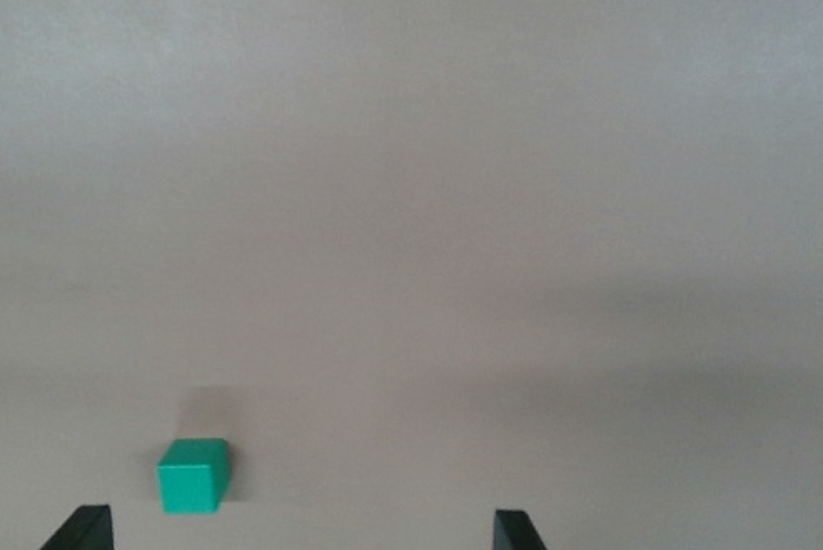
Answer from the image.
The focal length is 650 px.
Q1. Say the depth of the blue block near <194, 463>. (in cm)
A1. 57.5 cm

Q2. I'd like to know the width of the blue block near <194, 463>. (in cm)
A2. 6.7 cm

